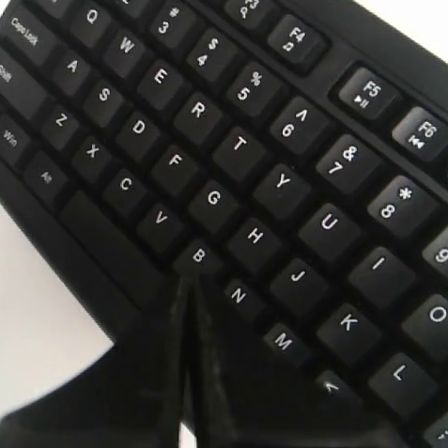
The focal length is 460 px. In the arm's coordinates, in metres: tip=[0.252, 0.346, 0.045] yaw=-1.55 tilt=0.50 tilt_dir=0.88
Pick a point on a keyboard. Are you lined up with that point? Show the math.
Keyboard: at (270, 146)
Where the gripper would land: (229, 300)
Error right in the image ≈ 0.012 m
Error up in the image ≈ 0.053 m
Image right, in the arm's axes = (cos(yaw), sin(yaw)) = (cos(-1.55), sin(-1.55)) = (0.021, -1.000)
Image up, in the arm's axes = (-sin(yaw), cos(yaw)) = (1.000, 0.021)
Move = error right × image right + error up × image up = 0.012 × (0.021, -1.000) + 0.053 × (1.000, 0.021) = (0.053, -0.011) m
Goal = tip + move = (0.252, 0.346) + (0.053, -0.011) = (0.305, 0.335) m
Length of the move = √(0.053² + (-0.011)²) = 0.054 m
Lined up (within 0.02 m)? 0.054 ≥ 0.02, so no
